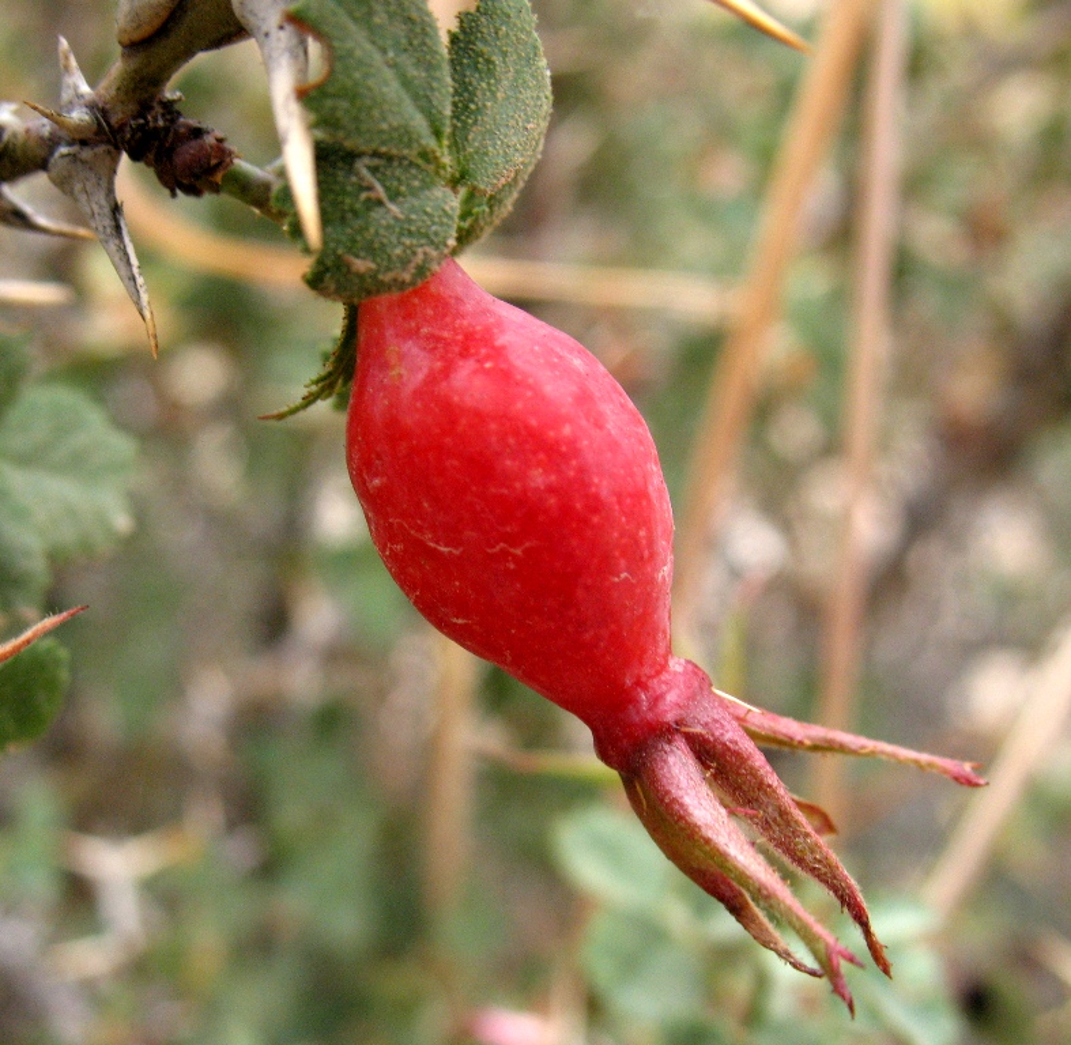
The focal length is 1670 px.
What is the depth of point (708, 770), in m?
0.061
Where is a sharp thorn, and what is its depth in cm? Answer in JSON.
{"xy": [104, 217], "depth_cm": 5.5}
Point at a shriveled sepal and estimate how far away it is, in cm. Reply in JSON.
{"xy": [736, 791], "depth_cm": 6.0}
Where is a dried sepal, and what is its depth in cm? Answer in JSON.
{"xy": [841, 742], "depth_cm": 6.0}
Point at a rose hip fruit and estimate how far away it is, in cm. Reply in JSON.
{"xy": [576, 581], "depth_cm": 5.8}
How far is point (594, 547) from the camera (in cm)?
5.7
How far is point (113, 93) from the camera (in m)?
0.057
